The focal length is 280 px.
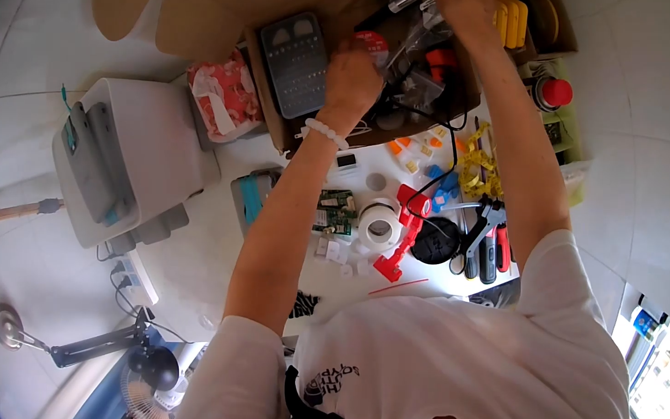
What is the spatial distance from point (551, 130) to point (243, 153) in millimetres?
559

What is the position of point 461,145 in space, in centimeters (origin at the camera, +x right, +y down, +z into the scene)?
(20.3, -10.3, 41.5)

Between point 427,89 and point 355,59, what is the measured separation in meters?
0.126

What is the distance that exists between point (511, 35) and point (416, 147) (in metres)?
0.232

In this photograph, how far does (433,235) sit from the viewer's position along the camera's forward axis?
1.554 ft

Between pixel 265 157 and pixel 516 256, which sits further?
pixel 265 157

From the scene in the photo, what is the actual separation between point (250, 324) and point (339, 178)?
29.9 centimetres

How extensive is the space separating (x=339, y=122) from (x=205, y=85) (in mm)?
210

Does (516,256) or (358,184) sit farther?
(358,184)

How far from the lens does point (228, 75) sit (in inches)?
14.09

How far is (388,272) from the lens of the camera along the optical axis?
473 mm

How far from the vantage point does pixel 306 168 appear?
0.299 meters

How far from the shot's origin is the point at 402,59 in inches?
15.30

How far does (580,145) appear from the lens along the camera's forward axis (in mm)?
333

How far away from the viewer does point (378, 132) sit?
1.308ft

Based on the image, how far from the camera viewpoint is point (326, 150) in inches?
11.86

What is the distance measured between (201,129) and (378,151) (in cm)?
31.2

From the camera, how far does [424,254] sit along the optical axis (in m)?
0.485

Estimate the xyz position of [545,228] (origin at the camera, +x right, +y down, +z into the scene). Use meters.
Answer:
(0.209, 0.023, 0.223)

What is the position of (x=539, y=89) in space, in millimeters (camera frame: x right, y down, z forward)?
(253, -148, 258)
